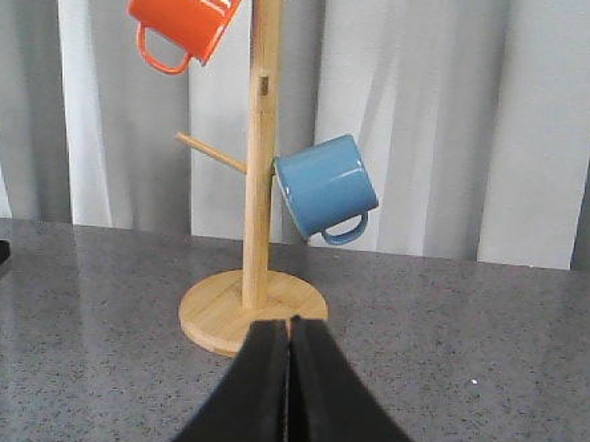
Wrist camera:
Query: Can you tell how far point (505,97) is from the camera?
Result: about 62.4 centimeters
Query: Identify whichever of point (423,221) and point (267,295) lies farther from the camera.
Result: point (423,221)
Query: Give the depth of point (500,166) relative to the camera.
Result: about 65.5 centimeters
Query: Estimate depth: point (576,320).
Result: about 60.2 centimeters
